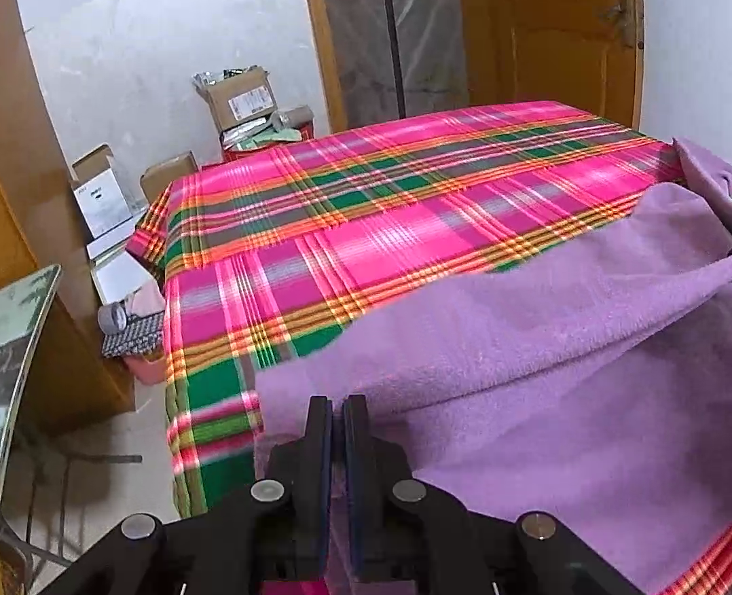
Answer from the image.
[request] Under 200 cm from the camera, the spot at pixel [274, 21]? Return JSON.
[reply] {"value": true}
[request] Under 50 cm from the camera, the spot at pixel [82, 224]? Return JSON.
[reply] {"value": false}
[request] Under 50 cm from the camera, the spot at pixel [152, 94]? Return JSON.
[reply] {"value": false}
[request] Under 44 cm from the camera, the spot at pixel [129, 67]? Return JSON.
[reply] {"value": false}
[request] Under 200 cm from the camera, the spot at pixel [250, 67]? Return JSON.
[reply] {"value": true}
